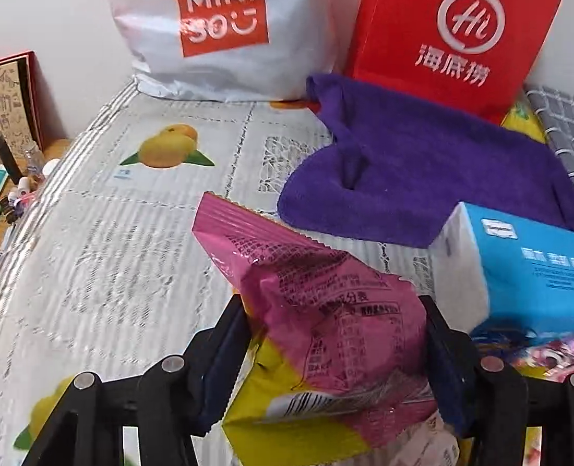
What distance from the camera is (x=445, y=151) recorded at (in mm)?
328

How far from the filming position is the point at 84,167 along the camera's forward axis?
251 millimetres

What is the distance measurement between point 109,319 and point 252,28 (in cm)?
27.5

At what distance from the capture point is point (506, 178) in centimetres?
31.7

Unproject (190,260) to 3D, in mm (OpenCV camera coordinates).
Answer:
(-65, 19, 208)

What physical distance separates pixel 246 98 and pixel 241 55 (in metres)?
0.061

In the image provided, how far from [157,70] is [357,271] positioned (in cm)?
32.7

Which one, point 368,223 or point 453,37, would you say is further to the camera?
point 453,37

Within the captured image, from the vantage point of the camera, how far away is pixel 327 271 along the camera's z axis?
92mm

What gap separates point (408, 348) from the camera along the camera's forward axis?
84mm

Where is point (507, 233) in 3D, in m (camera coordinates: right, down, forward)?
(0.144, 0.002, 0.175)

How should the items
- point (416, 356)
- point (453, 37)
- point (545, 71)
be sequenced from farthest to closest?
point (545, 71) → point (453, 37) → point (416, 356)

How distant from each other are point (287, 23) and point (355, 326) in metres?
0.289

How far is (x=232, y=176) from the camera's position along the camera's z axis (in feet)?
0.861

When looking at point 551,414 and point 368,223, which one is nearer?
point 551,414

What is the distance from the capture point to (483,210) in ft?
0.619

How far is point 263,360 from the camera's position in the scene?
0.090 m

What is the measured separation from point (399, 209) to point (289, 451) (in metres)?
0.178

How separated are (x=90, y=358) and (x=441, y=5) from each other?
435 mm

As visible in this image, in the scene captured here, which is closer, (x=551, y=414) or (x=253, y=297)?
(x=551, y=414)

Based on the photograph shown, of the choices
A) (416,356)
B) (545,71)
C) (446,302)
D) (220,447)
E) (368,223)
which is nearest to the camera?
(416,356)

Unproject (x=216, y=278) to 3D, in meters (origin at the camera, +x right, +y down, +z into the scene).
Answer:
(-0.045, 0.029, 0.202)

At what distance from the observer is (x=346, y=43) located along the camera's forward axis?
38.7 centimetres
